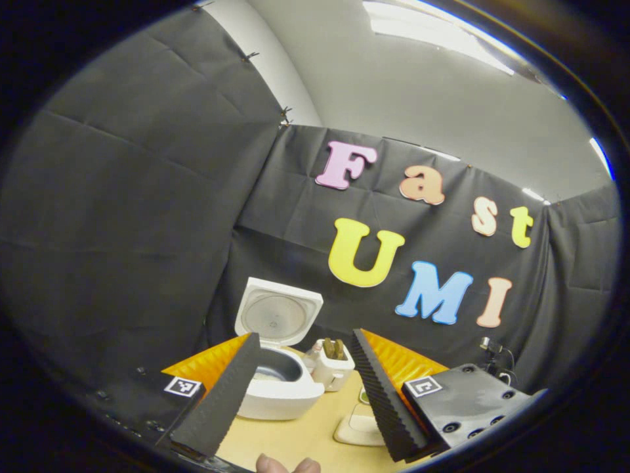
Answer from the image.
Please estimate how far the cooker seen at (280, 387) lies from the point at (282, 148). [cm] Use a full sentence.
The segment joining the cooker seen at (280, 387) and the point at (282, 148) has a length of 144.1 centimetres.
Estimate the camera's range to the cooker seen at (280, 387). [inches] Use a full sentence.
The z-distance from the camera to the cooker seen at (280, 387) is 15.4 inches.
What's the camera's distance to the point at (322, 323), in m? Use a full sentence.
In camera coordinates, the point at (322, 323) has a depth of 1.015 metres.
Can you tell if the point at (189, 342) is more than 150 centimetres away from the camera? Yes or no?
No
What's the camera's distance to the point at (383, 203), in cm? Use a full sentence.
The point at (383, 203) has a depth from the camera of 107.4 centimetres.
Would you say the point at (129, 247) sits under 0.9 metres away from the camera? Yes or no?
Yes
